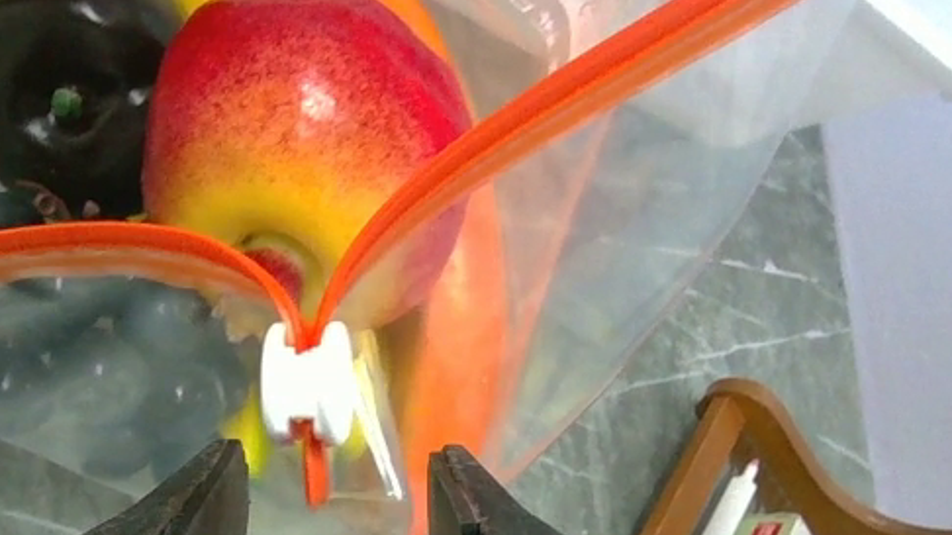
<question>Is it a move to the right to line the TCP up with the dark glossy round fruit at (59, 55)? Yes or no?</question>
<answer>no</answer>
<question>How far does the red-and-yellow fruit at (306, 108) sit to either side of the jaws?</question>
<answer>left 6 mm</answer>
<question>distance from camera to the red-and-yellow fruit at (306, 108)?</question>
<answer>about 156 mm</answer>
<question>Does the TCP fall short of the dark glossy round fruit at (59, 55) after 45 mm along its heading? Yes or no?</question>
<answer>yes</answer>
